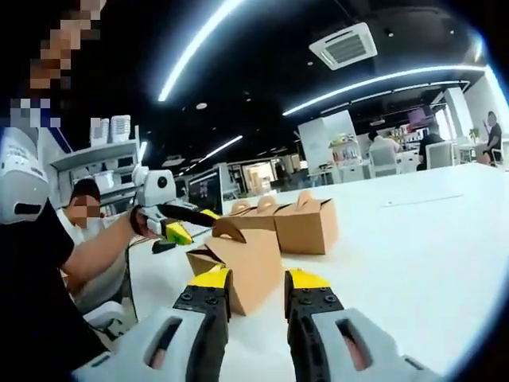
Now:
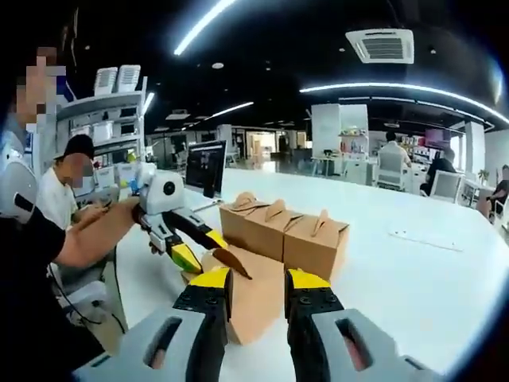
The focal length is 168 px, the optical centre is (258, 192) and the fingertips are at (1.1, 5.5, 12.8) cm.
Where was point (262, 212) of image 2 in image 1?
[254, 210]
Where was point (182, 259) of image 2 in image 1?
[175, 235]
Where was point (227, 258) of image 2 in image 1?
[224, 227]
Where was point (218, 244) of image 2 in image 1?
[213, 218]
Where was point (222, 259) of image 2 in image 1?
[218, 231]
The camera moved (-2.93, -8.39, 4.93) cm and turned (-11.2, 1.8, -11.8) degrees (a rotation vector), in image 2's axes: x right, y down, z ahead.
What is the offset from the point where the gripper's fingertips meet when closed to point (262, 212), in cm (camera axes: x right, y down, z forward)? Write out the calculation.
Same point in image 1: (254, 210)
Lens distortion: small
Corrected for the turn = (254, 210) rotated by (11.2, -1.8, 11.8) degrees = (249, 176)
Disparity in y = 176 - 212 = -36 px
Pixels from centre = 176 - 192 = -16 px
Depth = (focal length · move down - pixels from centre · move ahead) / disparity = (168 · (-8.39) - (-16) · 4.93) / (-36) = (-1409.52 - (-78.88)) / (-36) = -1330.64 / (-36) = 37.0 cm
Right of the camera = (x - centre x) · depth / focal length = (262 - 258) · 37.0 / 168 = 0.9 cm
Down from the camera = (y - centre y) · depth / focal length = (212 - 192) · 37.0 / 168 = 4.4 cm
From the fingertips = (right, down, depth) - fingertips = (0.9, 4.4, 37.0) - (1.1, 5.5, 12.8) = (-0.2, -1.1, 24.2) cm
Would the fingertips close on that exact spot? no
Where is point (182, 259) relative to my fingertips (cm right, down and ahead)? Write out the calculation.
Same point in image 1: (175, 235)
Lens distortion: too large to triangulate
Estimated depth ≈ 18.6 cm
Right of the camera ≈ -9.7 cm
Down from the camera ≈ 8.6 cm
From the fingertips = (right, down, depth) - fingertips = (-9.7, 8.6, 18.6) - (1.1, 5.5, 12.8) = (-10.8, 3.1, 5.8) cm
Would the fingertips close on that exact spot? no
